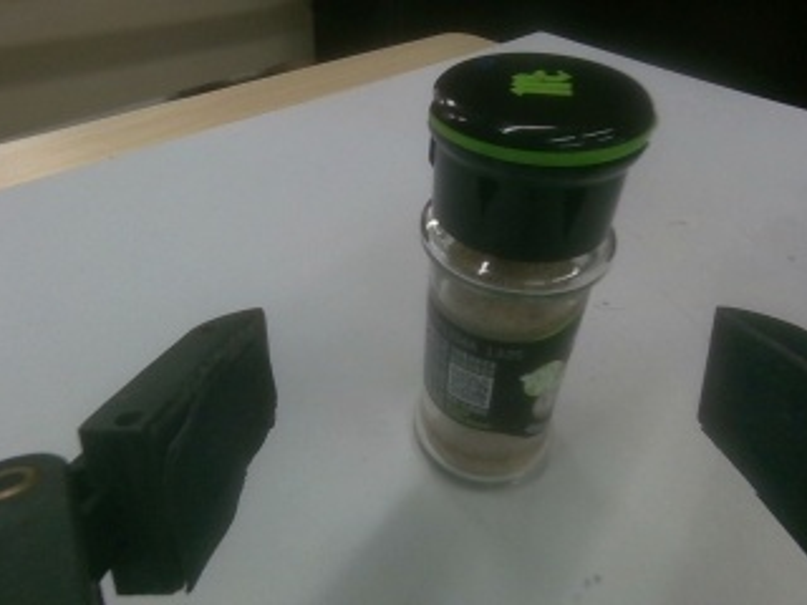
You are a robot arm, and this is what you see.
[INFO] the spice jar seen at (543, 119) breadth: 4 centimetres
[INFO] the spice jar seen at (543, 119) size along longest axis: 11 centimetres
